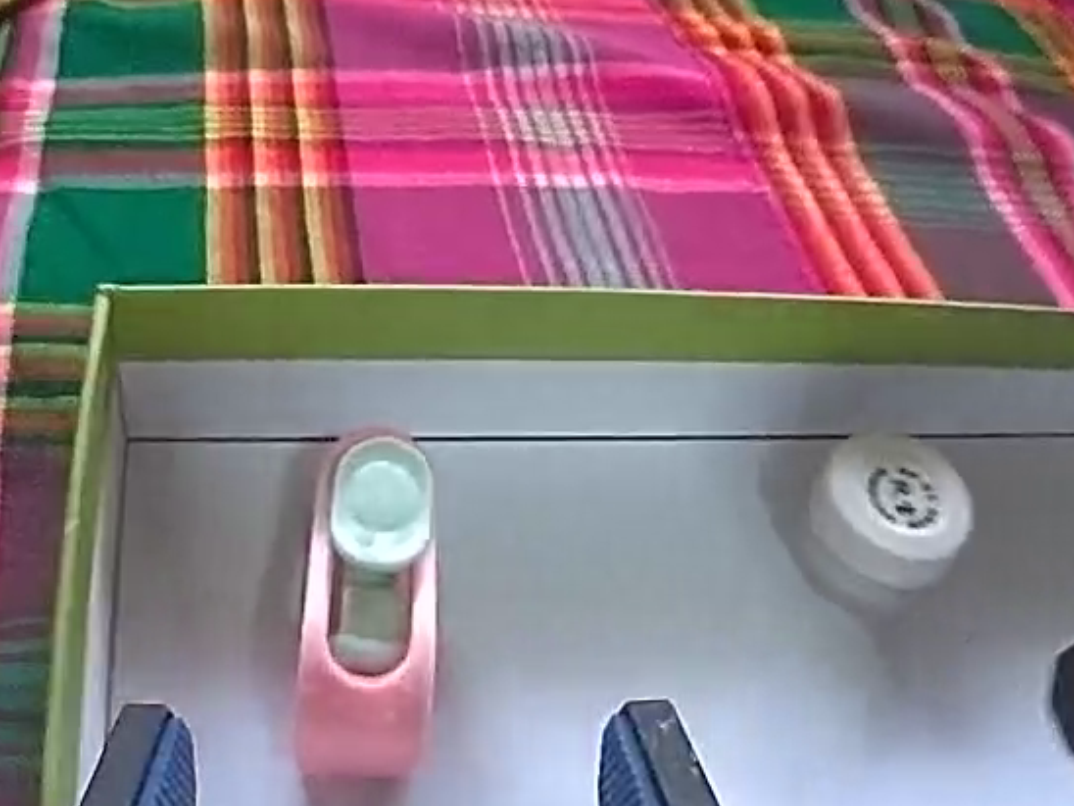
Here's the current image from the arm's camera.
Q: Suppose the frame gets spun around a half turn. Would the pink clip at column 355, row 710 then be to the left or right of the white round cap at column 888, row 506?
A: right
Q: In a coordinate system for this image where y increases upward, would the white round cap at column 888, row 506 get a higher y value than the pink clip?
A: yes
Q: With zero at the image's left edge, would a horizontal ruler reading at the white round cap at column 888, row 506 exceed one at the pink clip?
A: yes
Q: In a Cartesian frame with y pointing up over the image, would subtracting the y of the pink clip from the y of the white round cap at column 888, row 506 give a positive or negative number?
A: positive
